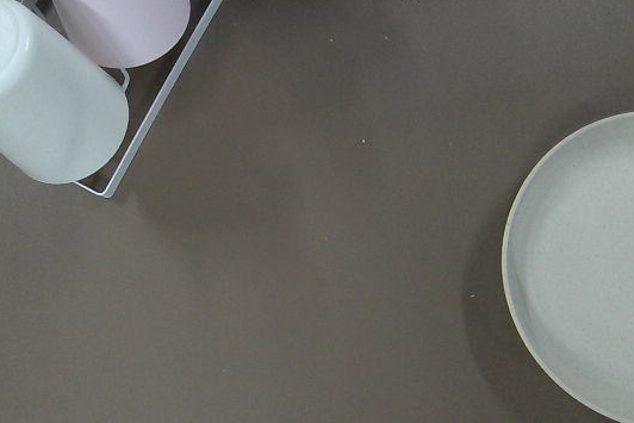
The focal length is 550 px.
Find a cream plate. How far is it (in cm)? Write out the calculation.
Pixel: (580, 274)
Edges: (570, 134), (570, 396)
Size in the image = 396 − 134 = 262 px
True size ≈ 16.2 cm
Distance from the camera = focal length × true size ÷ size in the image = 550 × 16.2 ÷ 262 = 34.0 cm
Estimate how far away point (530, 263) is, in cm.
36.9
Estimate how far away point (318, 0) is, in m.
0.41
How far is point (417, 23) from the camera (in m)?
0.40
